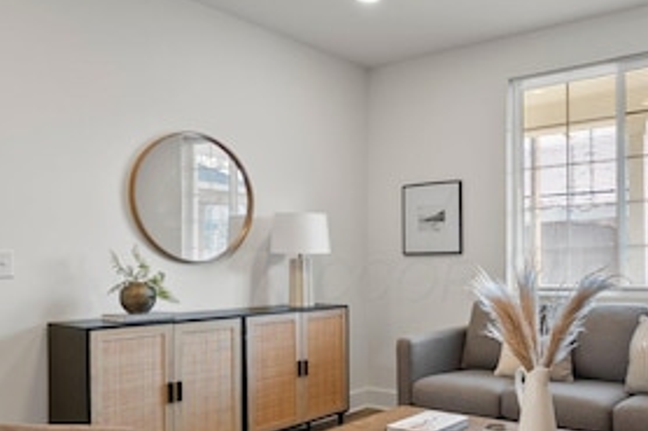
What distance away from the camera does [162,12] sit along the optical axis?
384 centimetres

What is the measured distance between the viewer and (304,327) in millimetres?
3848

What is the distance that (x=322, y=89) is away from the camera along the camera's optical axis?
4.65m

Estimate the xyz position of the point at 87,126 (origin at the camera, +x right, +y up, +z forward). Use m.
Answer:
(-1.13, 0.42, 3.51)

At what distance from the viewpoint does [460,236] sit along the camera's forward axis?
425cm

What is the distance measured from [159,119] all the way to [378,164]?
1704 mm

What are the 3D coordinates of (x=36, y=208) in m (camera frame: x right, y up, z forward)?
(-1.30, 0.01, 3.32)

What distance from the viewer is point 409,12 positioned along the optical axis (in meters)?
3.87

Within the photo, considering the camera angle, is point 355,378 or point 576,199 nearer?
point 576,199

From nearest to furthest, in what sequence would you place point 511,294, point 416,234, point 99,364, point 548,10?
point 511,294
point 99,364
point 548,10
point 416,234

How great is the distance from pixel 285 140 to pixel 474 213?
4.51 feet

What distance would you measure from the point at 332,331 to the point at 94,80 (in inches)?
75.2

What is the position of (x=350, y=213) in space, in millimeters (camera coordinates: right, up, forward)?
(252, 6, 4763)

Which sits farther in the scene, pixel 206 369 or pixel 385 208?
pixel 385 208

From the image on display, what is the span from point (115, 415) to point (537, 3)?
3170 mm

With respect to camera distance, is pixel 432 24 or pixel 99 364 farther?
pixel 432 24

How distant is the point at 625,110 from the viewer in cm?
357

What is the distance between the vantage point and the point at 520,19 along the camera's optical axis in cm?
384

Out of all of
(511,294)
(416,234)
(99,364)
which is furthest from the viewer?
(416,234)

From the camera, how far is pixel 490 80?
4.20 meters

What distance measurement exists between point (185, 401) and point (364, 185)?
2267 millimetres

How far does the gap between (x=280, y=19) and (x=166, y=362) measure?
2229mm

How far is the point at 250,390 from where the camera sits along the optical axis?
352 centimetres
